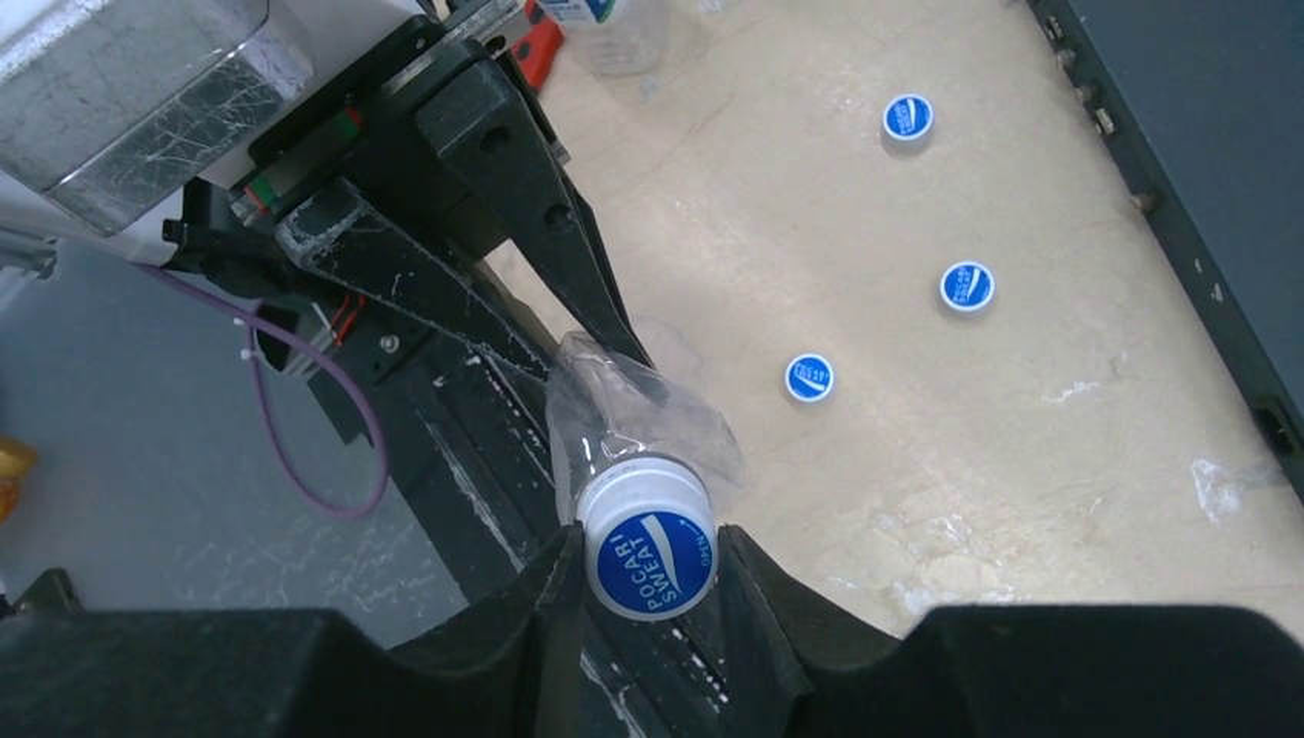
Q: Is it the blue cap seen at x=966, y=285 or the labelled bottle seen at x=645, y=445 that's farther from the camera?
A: the blue cap
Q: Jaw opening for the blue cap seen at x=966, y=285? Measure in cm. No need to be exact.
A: ~3 centimetres
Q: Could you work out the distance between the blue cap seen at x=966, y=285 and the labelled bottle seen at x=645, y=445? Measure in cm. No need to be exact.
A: ~29 centimetres
